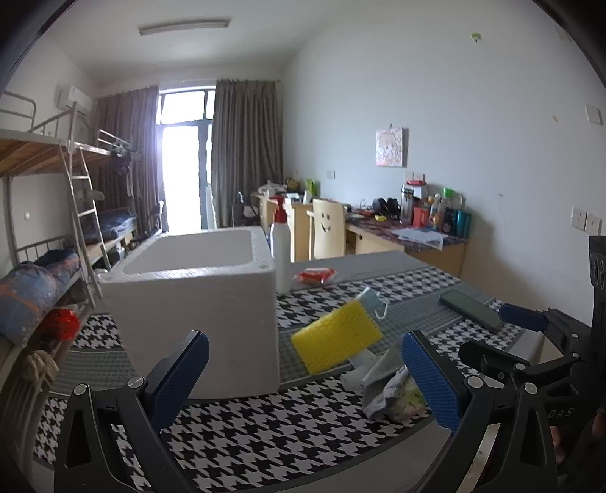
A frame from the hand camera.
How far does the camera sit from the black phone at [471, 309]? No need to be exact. The depth is 387 millimetres.
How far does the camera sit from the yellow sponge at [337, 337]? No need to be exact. The depth is 299 millimetres.
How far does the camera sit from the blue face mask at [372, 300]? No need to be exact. The depth is 339 millimetres.
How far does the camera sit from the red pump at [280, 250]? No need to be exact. The depth is 449 millimetres.
